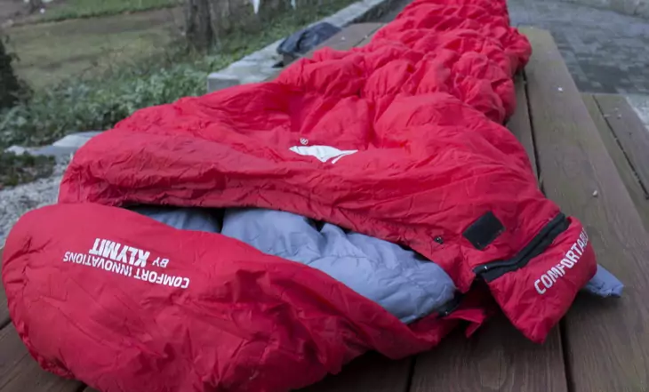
1. Check whether the distance from the camera to the black zipper @ (526, 252) exceeds 2m.
No.
2. How far apart, point to point, are pixel (366, 240) and the white lettering on red fabric @ (126, 263)? In metres, please.
Approximately 0.33m.
3. Please compare the black fabric patch and the white logo emblem and say which is nearer to the camera.
The black fabric patch.
4. Find the distance between the white lettering on red fabric @ (126, 263) and the camera. In metres, please.
Approximately 1.15m.
5. From where this photo was taken, how far away is pixel (473, 194)? In metres, please.
Approximately 1.25m.
6. How far does pixel (348, 130) lie from the point of view of this shot? In metres, please.
Approximately 1.59m.
